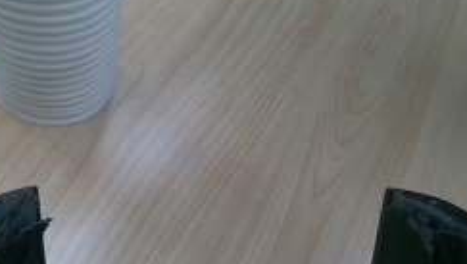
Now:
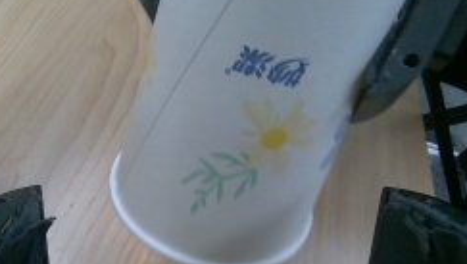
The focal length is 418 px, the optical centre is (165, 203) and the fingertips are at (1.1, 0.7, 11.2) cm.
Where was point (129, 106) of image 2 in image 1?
[245, 34]
